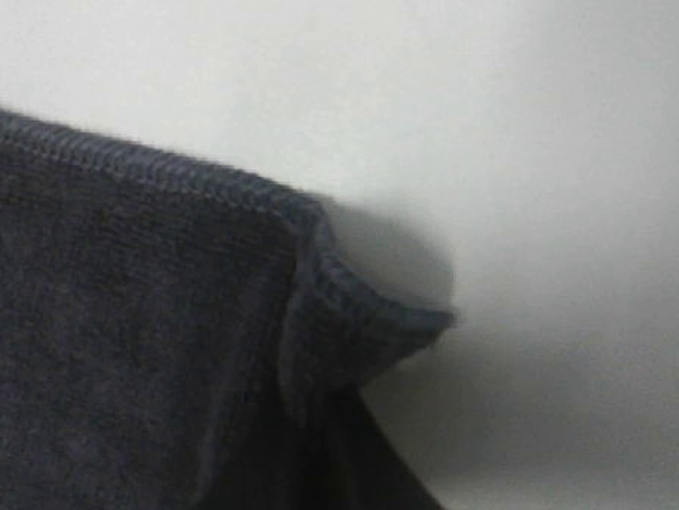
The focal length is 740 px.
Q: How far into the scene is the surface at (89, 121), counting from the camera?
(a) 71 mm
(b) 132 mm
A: b
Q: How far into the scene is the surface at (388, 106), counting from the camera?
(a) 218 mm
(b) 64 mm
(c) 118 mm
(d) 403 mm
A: c
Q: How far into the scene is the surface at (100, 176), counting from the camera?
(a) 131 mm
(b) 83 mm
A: a
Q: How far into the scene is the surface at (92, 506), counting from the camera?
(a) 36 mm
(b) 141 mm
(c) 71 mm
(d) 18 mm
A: b
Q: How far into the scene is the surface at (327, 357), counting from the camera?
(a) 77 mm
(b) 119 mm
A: b
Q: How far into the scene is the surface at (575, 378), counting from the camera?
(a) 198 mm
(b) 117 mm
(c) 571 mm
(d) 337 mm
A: b
